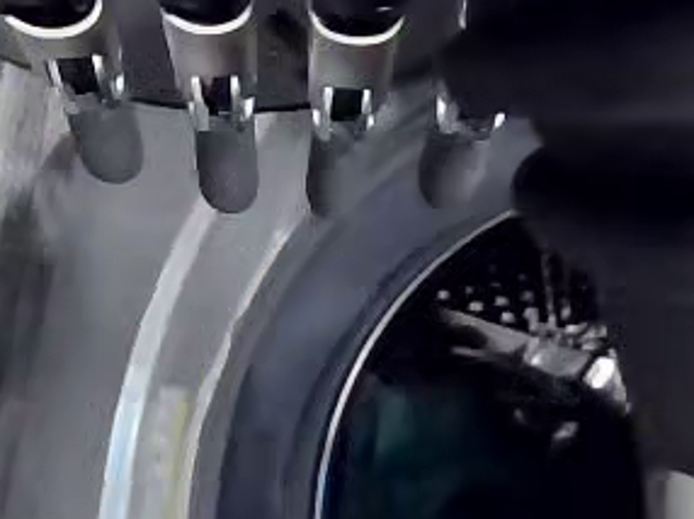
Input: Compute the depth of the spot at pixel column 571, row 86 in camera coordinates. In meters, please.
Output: approximately 0.060m
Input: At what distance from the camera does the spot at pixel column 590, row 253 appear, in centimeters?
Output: approximately 6.6cm
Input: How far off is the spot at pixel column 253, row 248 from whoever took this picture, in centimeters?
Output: approximately 36.1cm
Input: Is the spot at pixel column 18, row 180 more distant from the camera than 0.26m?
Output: yes
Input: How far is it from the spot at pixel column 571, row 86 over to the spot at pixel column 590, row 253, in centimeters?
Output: approximately 1.5cm
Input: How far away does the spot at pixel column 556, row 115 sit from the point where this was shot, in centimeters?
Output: approximately 6.3cm
